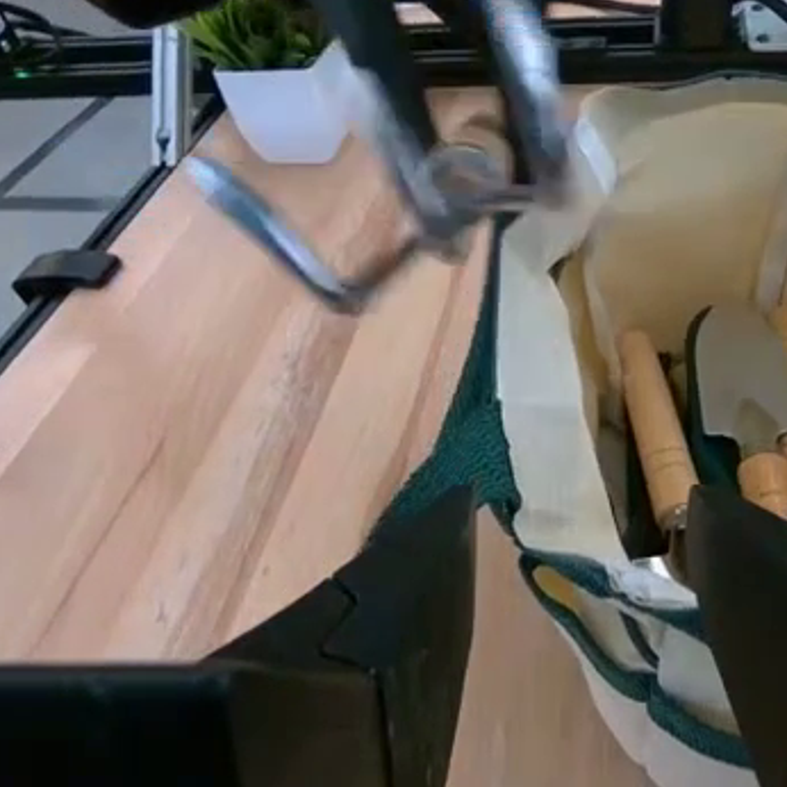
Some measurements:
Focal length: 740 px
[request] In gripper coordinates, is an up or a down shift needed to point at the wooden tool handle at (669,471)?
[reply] The gripper should go down.
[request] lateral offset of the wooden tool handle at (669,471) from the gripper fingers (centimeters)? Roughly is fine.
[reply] Close to 4 cm to the right.
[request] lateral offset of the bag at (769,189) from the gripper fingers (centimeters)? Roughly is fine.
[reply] Close to 8 cm to the right.
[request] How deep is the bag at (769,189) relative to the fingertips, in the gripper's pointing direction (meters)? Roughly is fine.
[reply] Something like 0.17 m.
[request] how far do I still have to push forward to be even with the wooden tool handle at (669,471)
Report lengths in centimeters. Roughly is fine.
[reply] 13 cm more.
